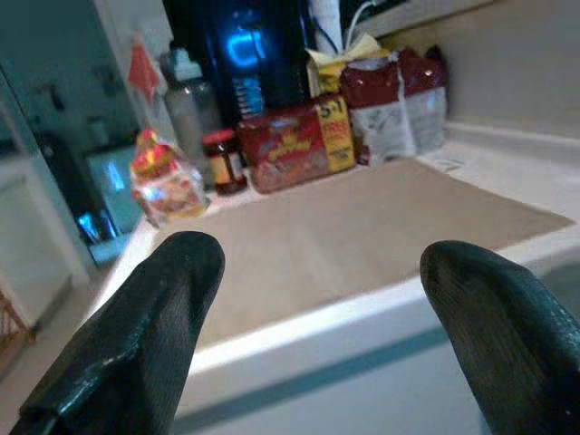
distant one of the point at (510, 361), the red snack box at (296, 146): the red snack box at (296, 146)
measured depth of the dark-lidded jar at (223, 160): 24.8 inches
depth at the point at (328, 109): 23.0 inches
range to the point at (382, 391): 13.0 inches
farther from lens, the point at (319, 35) or the point at (369, 170): the point at (319, 35)
the point at (447, 73) distance from viewpoint: 23.6 inches
the point at (534, 346) camera range: 2.4 inches
